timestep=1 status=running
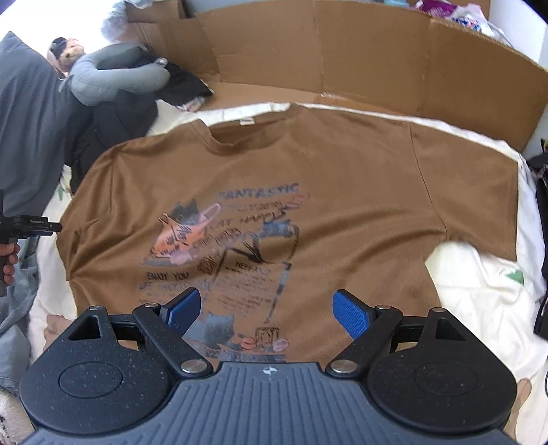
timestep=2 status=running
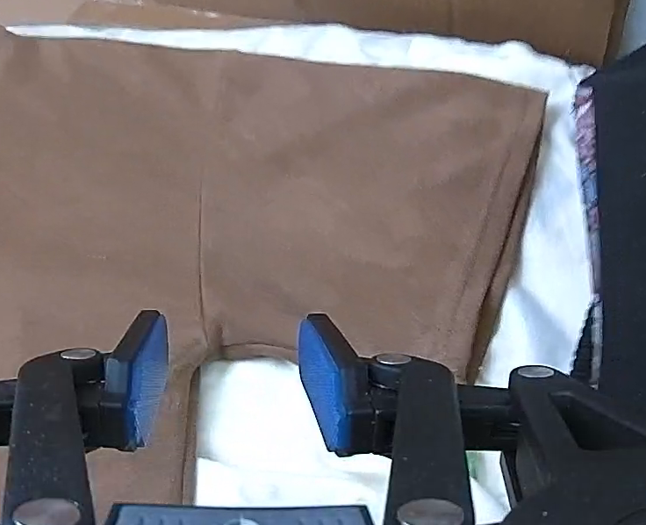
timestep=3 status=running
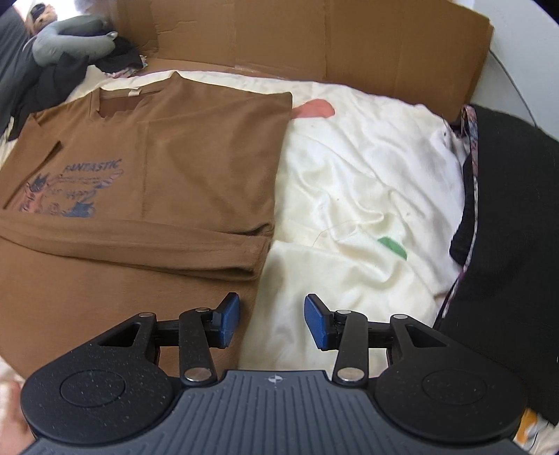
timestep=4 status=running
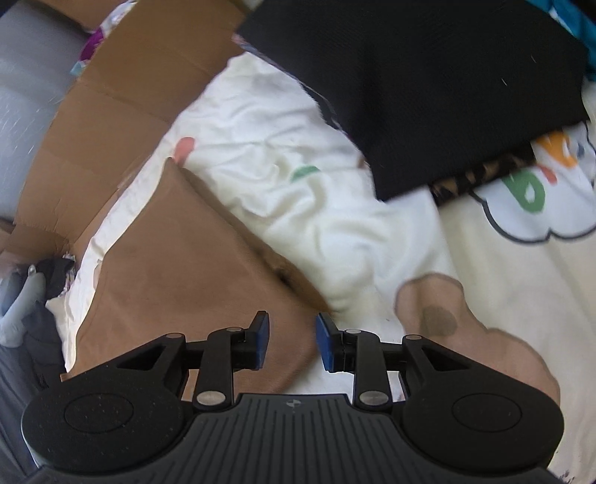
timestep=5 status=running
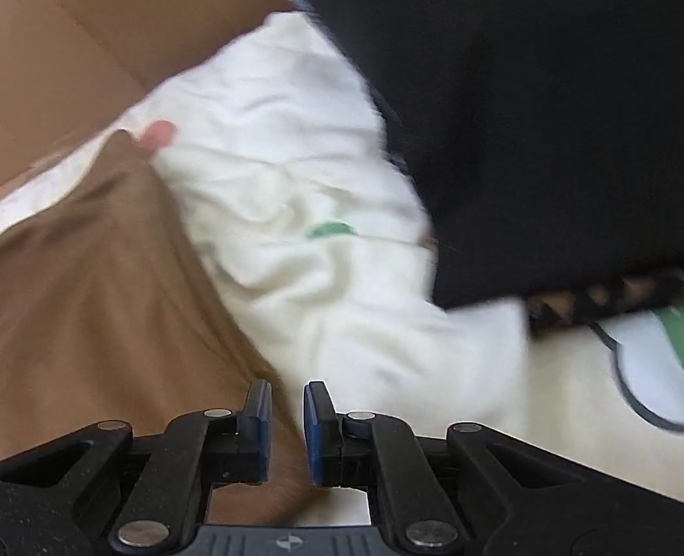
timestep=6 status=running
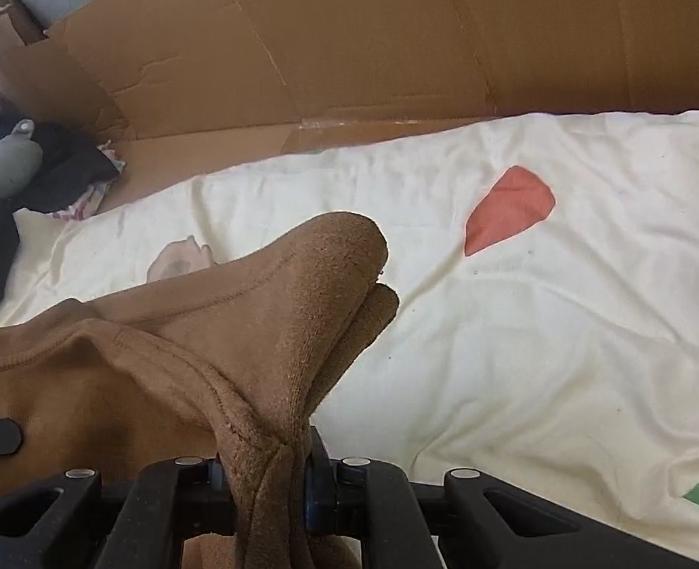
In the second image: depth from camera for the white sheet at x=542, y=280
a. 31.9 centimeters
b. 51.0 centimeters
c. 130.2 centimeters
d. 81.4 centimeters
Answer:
a
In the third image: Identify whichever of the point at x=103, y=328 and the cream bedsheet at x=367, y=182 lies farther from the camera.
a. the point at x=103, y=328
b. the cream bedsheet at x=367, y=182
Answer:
b
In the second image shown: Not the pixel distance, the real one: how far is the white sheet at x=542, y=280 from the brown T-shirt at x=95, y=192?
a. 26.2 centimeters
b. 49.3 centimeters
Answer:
a
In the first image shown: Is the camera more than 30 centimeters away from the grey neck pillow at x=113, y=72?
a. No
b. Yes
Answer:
b
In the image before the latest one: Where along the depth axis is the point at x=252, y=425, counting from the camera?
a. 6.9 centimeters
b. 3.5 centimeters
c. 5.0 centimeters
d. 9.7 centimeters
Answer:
d
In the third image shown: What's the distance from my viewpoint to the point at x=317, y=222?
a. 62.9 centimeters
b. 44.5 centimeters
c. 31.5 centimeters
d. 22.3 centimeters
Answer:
d
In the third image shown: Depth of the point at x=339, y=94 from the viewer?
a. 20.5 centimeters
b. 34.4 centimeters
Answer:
b
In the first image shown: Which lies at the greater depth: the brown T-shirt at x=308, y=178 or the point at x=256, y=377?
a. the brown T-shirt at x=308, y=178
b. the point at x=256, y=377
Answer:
a
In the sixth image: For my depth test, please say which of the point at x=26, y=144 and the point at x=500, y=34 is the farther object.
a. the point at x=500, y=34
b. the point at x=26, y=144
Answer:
b
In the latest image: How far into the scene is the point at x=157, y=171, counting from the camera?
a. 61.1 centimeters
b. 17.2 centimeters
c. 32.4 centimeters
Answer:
a
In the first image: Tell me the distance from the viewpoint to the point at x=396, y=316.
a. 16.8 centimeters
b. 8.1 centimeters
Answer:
b
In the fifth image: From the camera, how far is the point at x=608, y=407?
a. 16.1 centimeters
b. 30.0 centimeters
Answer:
a
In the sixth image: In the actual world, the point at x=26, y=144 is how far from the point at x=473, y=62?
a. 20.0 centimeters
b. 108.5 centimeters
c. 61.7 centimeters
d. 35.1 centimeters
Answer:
c
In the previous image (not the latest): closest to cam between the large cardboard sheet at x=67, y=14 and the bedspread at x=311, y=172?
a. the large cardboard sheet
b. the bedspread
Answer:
b
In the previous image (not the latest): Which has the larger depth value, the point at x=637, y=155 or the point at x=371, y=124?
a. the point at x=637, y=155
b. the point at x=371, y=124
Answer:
b
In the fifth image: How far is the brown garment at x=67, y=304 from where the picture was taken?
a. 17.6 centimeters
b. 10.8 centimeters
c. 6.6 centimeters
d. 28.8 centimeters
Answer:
d
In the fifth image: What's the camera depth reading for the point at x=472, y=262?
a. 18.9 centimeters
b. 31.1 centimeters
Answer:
a
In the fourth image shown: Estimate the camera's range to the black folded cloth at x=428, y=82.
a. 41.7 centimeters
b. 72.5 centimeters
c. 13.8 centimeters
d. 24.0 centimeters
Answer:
c
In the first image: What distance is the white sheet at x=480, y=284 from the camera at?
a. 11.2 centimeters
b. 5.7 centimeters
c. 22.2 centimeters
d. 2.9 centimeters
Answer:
c
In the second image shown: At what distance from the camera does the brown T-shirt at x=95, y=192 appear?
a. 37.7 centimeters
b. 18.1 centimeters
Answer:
a
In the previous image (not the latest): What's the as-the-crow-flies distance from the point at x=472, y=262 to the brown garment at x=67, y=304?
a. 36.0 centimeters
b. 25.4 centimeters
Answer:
b
